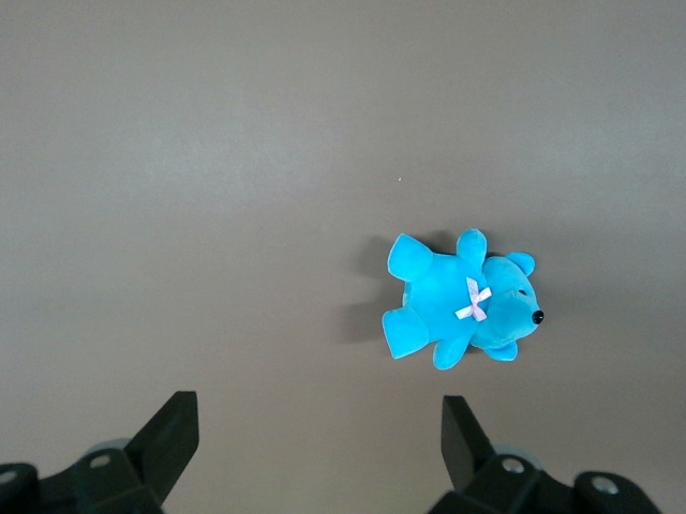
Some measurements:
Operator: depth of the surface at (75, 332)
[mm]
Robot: 587 mm
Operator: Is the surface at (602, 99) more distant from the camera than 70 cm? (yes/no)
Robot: no
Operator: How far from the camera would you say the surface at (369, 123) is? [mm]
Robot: 520 mm
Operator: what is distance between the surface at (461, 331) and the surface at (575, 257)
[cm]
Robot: 19 cm
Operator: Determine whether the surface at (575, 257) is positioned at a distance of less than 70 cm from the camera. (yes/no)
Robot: yes
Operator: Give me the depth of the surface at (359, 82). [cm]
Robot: 51 cm
